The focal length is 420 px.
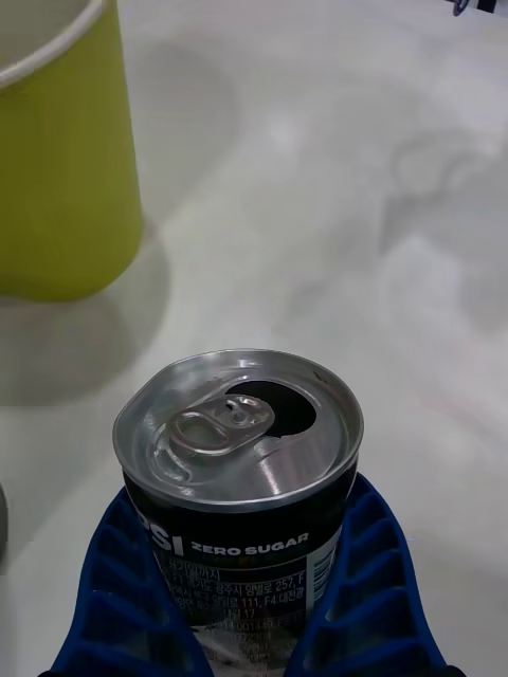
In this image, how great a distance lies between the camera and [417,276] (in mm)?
424

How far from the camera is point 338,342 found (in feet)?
1.29

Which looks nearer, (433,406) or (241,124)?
(433,406)

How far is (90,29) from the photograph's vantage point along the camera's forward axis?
188mm

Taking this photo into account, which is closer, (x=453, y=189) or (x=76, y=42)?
(x=76, y=42)

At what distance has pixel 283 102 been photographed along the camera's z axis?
1.590ft

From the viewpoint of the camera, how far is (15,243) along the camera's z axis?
27.7cm

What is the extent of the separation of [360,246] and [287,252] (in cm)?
7.7

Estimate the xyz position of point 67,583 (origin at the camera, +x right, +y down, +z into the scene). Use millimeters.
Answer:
(-140, 183, 310)

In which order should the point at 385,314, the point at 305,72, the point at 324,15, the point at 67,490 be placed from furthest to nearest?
the point at 324,15, the point at 305,72, the point at 385,314, the point at 67,490

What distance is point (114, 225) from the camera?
0.33 meters

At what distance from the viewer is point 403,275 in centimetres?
42.3

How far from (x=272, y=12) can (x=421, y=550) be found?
2.095ft

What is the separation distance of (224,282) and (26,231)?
0.595ft

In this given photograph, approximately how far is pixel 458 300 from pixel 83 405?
0.37m

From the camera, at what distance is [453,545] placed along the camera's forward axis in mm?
341

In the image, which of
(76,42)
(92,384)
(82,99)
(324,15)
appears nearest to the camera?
(76,42)

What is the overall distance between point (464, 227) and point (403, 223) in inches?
2.67

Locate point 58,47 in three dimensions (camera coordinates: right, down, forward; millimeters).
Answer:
(-83, -127, 177)

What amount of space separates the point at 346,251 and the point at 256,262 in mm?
94

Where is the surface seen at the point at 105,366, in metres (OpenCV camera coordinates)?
(-0.130, 0.023, 0.367)

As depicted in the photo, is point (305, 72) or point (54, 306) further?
point (305, 72)

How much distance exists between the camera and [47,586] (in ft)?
1.01
